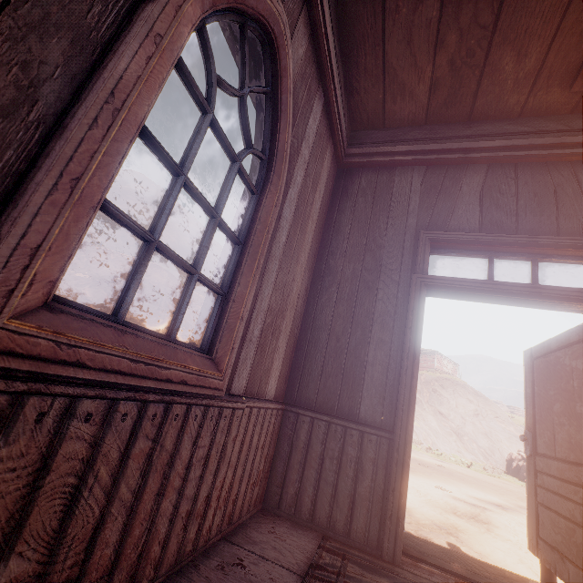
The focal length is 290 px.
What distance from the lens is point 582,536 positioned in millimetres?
2385

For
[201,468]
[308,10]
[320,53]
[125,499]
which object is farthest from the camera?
[320,53]

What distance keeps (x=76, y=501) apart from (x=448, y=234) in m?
3.26

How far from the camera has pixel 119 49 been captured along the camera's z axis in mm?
896

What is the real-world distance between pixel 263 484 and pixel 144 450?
167 centimetres

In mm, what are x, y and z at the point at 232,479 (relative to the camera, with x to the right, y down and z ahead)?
(-391, 1252, 1939)

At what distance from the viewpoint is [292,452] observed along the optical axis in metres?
2.59

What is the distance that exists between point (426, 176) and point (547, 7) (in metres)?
1.48

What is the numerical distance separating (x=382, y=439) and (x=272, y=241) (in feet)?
6.10

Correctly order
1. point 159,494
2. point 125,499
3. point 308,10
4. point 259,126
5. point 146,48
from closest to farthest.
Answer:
point 146,48, point 125,499, point 159,494, point 259,126, point 308,10

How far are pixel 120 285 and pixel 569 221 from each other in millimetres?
34168

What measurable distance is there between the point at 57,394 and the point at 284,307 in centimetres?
184

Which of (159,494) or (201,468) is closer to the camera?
(159,494)

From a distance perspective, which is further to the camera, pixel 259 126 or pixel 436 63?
pixel 436 63

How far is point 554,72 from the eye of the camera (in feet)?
9.07

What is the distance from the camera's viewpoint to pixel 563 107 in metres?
3.02

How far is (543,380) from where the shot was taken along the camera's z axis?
10.8 ft

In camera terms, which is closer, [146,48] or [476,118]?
[146,48]

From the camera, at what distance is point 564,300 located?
7.93 feet

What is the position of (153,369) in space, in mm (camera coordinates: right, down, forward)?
(-532, 300, 1124)

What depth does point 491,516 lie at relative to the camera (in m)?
7.68

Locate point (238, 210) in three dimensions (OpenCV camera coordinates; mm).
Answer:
(-350, -529, 1912)

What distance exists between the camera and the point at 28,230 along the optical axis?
2.31 ft
